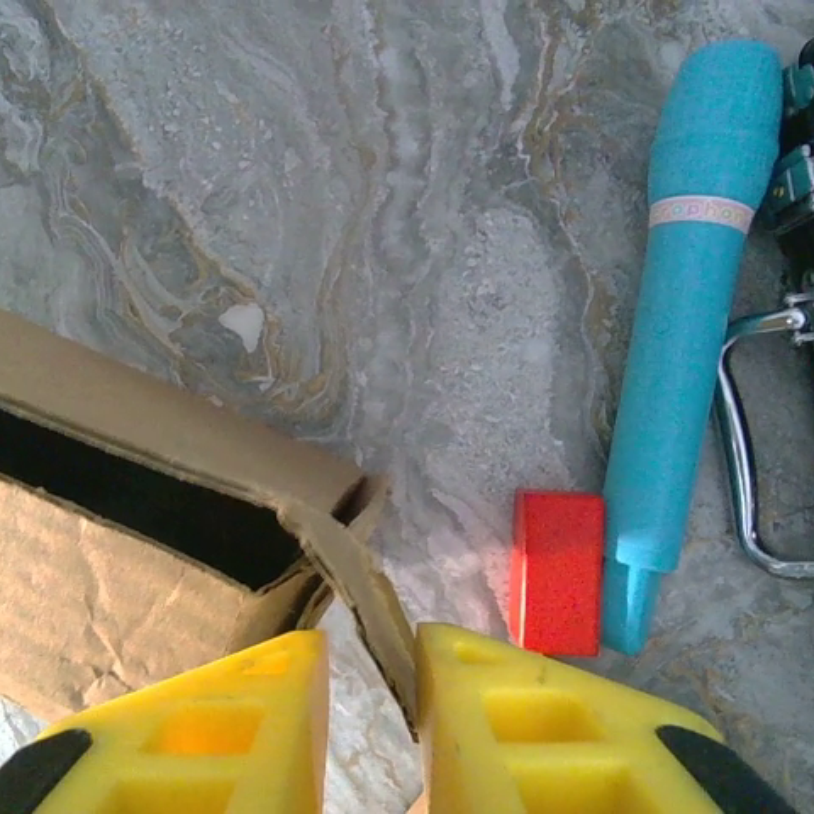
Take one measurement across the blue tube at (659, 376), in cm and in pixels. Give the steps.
Actual size ~ 22.2 cm
Edges: (602, 616), (741, 41)
Apparent size = sqrt((741 - 602)**2 + (616 - 41)**2) = 592 px
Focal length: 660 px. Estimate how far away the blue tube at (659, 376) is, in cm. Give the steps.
Distance from the camera = focal length * actual size / apparent size = 660 * 22.2 / 592 = 24.8 cm
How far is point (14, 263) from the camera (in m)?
0.300
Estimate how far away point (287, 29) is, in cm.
29.8
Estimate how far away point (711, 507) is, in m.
0.274
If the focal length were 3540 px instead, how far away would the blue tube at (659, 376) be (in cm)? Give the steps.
Distance from the camera = focal length * actual size / apparent size = 3540 * 22.2 / 592 = 132.8 cm
